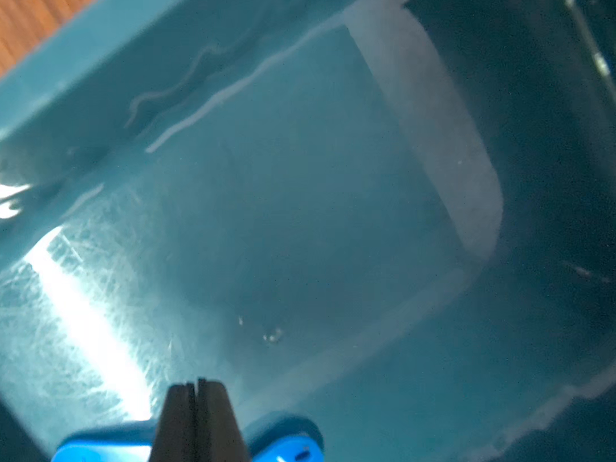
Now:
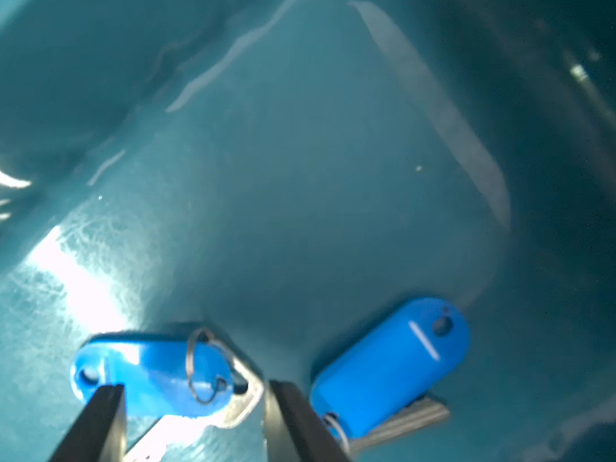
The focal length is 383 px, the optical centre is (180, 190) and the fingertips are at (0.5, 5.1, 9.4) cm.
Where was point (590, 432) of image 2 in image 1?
[528, 435]
